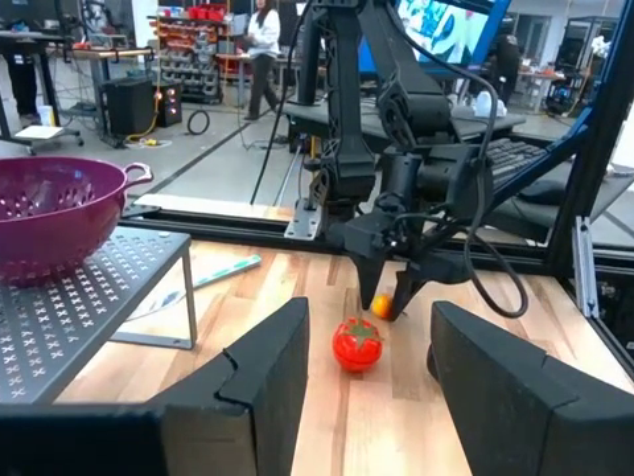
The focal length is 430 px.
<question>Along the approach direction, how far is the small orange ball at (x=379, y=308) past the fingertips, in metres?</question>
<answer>0.391 metres</answer>
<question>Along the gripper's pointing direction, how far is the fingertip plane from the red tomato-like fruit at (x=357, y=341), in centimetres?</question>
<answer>28.2 centimetres</answer>
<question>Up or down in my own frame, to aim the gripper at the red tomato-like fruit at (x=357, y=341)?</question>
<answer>down</answer>
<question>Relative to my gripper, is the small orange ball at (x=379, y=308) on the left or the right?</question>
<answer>right</answer>
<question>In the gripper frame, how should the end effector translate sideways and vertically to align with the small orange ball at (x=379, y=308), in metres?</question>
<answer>0.049 metres right, 0.212 metres down</answer>
